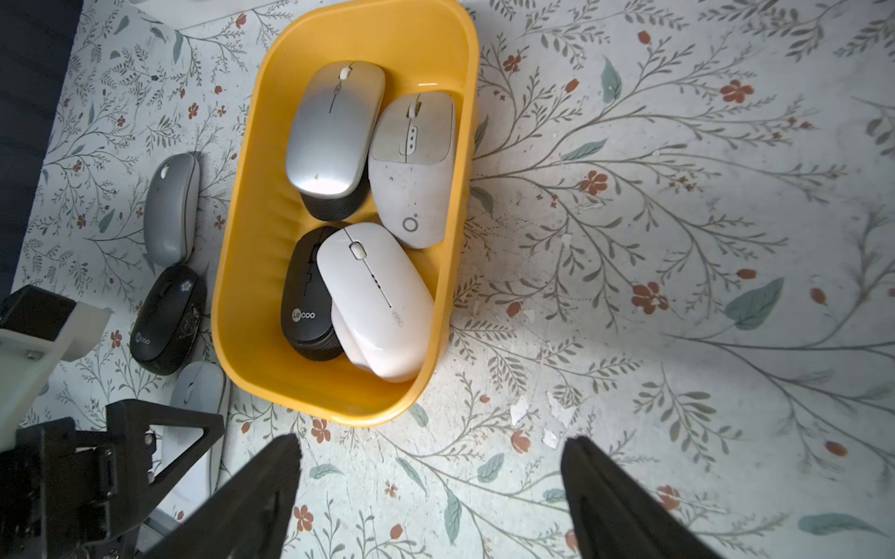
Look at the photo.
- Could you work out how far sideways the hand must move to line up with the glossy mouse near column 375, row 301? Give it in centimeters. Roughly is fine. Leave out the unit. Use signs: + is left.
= 4
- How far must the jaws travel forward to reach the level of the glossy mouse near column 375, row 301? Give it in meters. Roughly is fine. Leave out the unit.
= 0.11
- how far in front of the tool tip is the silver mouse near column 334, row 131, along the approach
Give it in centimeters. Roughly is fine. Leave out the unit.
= 17
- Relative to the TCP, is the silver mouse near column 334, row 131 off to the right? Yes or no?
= no
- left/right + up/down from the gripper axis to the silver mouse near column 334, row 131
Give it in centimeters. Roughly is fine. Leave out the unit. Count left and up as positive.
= [7, 7]
